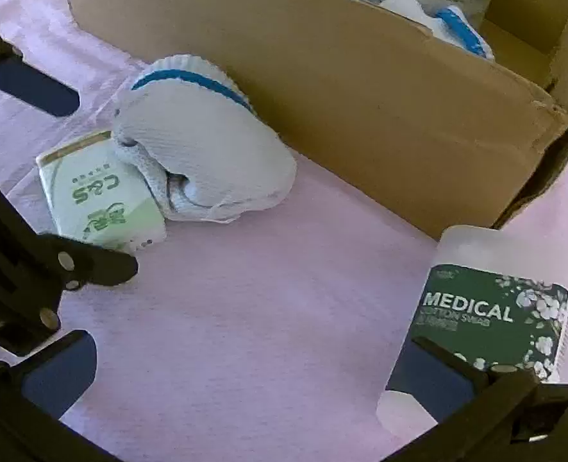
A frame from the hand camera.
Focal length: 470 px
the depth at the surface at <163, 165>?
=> It's 186 mm away.
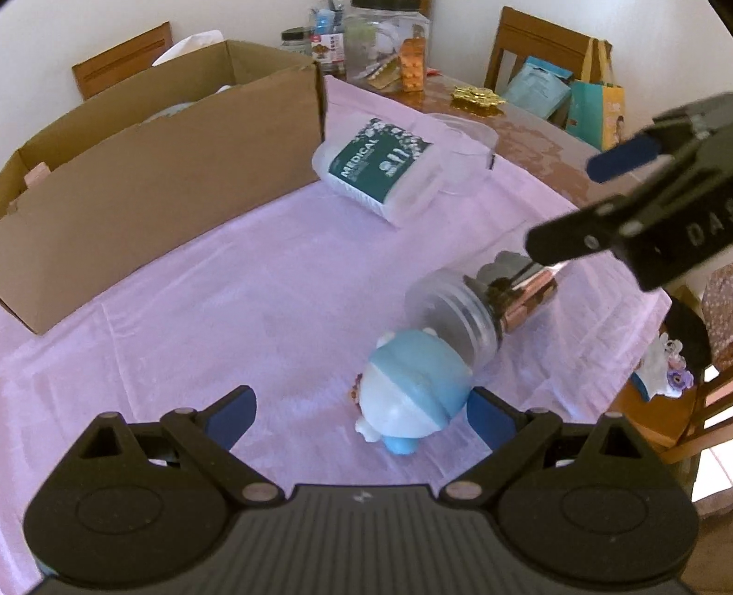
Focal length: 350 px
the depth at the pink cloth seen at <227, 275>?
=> It's 215 mm away.
